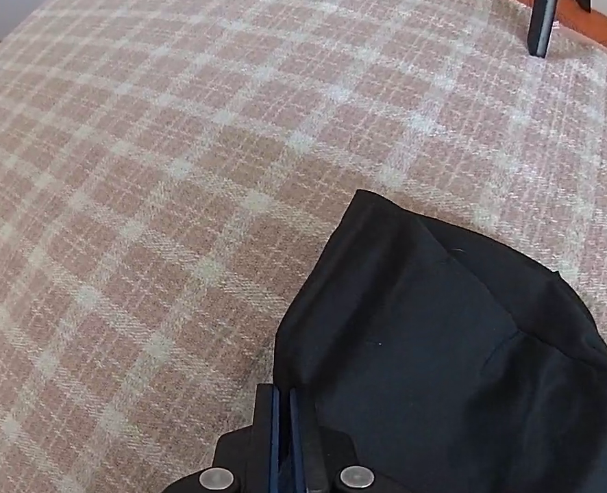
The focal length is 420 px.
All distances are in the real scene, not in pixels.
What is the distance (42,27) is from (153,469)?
41.2cm

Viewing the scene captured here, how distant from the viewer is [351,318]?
13.6cm

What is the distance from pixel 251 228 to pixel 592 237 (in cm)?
16.4

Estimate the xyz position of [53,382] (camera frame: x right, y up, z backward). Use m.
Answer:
(-0.115, -0.061, -0.161)

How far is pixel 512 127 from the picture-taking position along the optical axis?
7.84 inches

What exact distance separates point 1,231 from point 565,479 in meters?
0.302

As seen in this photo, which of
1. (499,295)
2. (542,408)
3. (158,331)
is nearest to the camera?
(542,408)

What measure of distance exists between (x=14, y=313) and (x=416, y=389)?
19.4cm

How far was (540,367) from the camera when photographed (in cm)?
12.8

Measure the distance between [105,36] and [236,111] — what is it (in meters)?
0.166

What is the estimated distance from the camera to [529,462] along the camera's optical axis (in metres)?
0.115

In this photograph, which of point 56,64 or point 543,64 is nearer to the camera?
point 543,64

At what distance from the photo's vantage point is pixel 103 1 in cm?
31.7

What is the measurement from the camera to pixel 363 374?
0.423 feet

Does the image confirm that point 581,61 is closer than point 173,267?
No

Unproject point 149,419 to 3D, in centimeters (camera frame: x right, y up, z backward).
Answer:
(-6.2, -6.9, -15.2)

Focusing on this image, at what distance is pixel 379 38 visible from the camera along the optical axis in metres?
0.237

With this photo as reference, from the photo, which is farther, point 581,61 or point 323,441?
point 581,61

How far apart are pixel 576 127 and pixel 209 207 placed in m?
0.208

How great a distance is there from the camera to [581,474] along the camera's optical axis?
10.6 centimetres

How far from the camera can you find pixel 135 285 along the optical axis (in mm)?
179

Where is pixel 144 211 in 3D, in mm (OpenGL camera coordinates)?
(-78, 18, -196)

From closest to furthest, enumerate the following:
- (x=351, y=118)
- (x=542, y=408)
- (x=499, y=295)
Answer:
(x=542, y=408) < (x=499, y=295) < (x=351, y=118)
